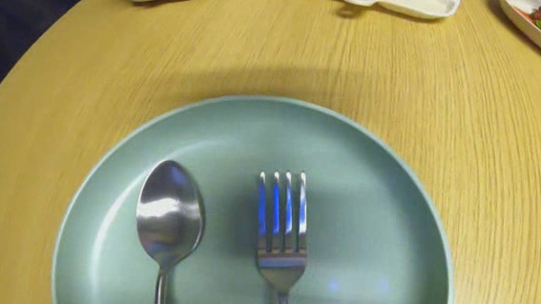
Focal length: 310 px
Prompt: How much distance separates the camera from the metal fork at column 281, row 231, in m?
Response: 0.148 metres.

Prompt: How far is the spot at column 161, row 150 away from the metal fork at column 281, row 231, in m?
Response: 0.092 metres.

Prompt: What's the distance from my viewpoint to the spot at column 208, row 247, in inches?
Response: 6.2 inches.

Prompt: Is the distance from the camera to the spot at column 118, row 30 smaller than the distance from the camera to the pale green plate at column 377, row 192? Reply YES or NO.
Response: NO.

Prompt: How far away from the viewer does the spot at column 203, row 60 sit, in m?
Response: 0.250 metres.

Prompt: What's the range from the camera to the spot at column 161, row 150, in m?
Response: 0.183 metres.

